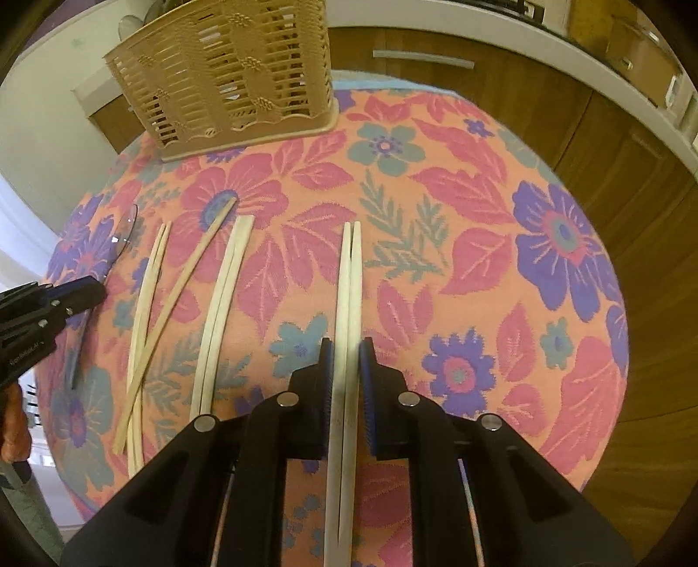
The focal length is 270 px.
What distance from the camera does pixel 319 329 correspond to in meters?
0.136

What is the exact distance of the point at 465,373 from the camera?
0.401ft

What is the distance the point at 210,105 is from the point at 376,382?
9.03 inches

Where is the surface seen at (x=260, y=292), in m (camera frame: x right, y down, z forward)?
(-0.049, 0.005, 0.146)

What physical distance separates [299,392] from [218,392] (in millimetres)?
70

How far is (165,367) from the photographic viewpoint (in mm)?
130

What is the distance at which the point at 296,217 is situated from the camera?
16.6cm

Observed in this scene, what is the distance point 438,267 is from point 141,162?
331 millimetres

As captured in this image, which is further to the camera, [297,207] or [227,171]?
[227,171]

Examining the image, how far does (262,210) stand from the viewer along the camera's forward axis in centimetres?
17.0

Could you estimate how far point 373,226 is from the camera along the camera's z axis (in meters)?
0.160

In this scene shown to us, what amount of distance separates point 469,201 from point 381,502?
0.189 meters

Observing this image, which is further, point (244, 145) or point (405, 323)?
point (244, 145)

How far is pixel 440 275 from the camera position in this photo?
0.473 feet

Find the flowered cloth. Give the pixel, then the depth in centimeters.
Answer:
(436,196), 16.7 centimeters

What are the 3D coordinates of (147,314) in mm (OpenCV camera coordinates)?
(-134, 21, 142)

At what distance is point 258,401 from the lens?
0.122 m

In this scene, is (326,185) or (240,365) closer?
(240,365)
